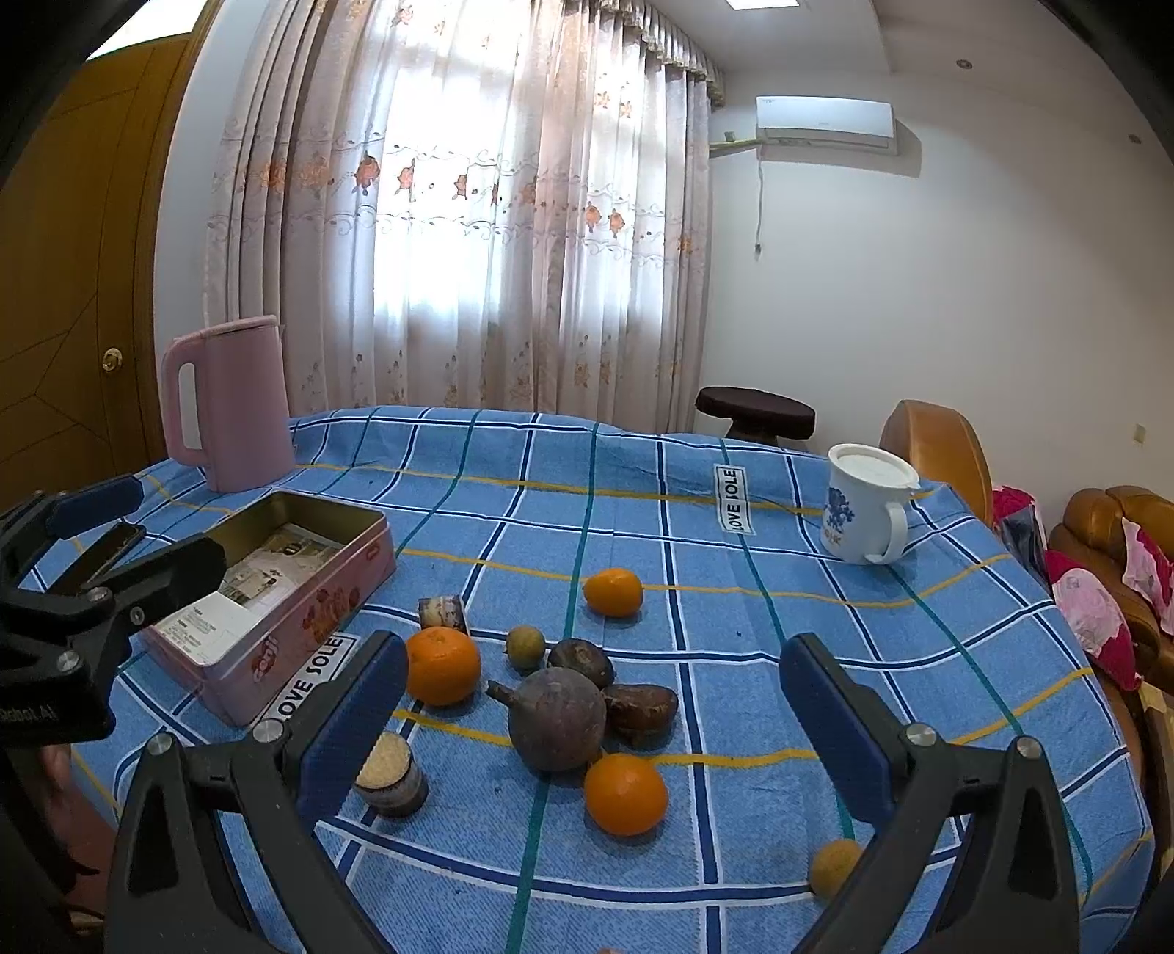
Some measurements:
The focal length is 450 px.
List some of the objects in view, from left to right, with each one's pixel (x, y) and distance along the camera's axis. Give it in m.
pink plastic pitcher: [243, 413], 0.427 m
pink rectangular tin box: [300, 565], 0.327 m
orange fruit: [445, 665], 0.219 m
small yellow-green fruit: [525, 645], 0.256 m
purple round root vegetable: [557, 720], 0.181 m
orange fruit: [613, 591], 0.305 m
orange fruit: [624, 794], 0.160 m
dark brown stool: [757, 416], 1.962 m
white mug: [864, 517], 0.367 m
brown leather sofa: [938, 440], 1.054 m

